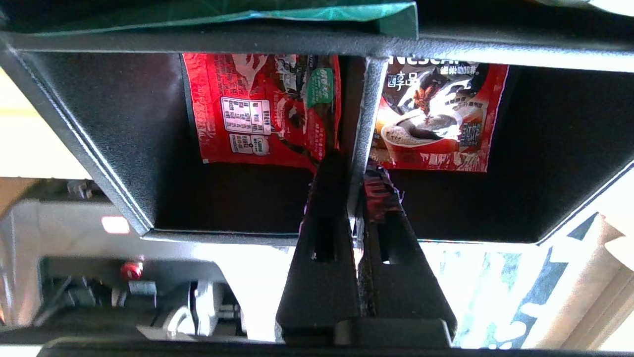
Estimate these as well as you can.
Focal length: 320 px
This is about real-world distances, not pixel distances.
From pixel (97, 288) to pixel (85, 203) it is 17 cm.
Between pixel (56, 296) and pixel (450, 212), the one that lies farther from the camera is pixel (56, 296).
Measured from the camera, the farther of pixel (522, 239) and pixel (97, 288) is pixel (97, 288).
Along the camera's viewing axis, pixel (147, 147) is 14 cm out.
Of pixel (85, 203) and pixel (165, 98), the more remote from the camera is pixel (85, 203).
The distance of pixel (56, 296) from pixel (450, 212) is about 61 cm.
distance from pixel (165, 98) to pixel (522, 239) is roughly 18 cm
